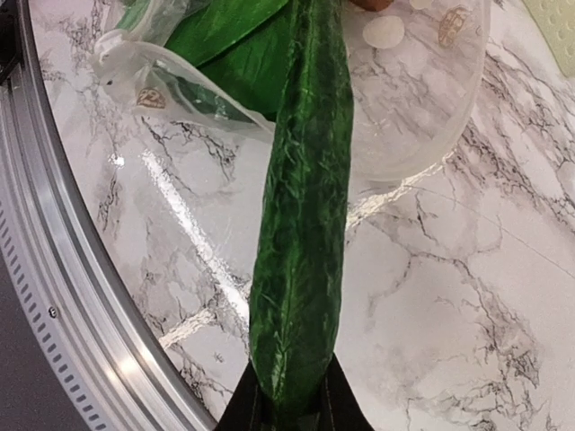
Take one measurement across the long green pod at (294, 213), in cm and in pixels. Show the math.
Real span ≈ 2.2 cm
Edges: (263, 211), (345, 217)
Apparent span = √((345 - 263)² + (217 - 211)²) = 82 px
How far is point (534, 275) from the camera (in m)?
0.162
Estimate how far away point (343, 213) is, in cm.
8.6
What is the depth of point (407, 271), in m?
0.177
